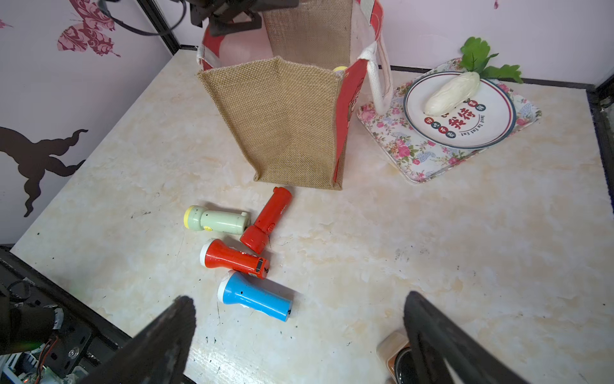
Query: To centre the floral tray at [423, 159] in a zoomed-in view, which direction should the view window pan, left or right? Answer in JSON.
Result: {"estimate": "right"}
Query: Dragging the white radish to the right in the image: toward the centre or away from the centre? Answer in JSON.
Result: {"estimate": "away from the centre"}
Query: Which half of the photo, left or right, would you crop off to keep the white radish? Answer in JSON.
Result: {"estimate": "left"}
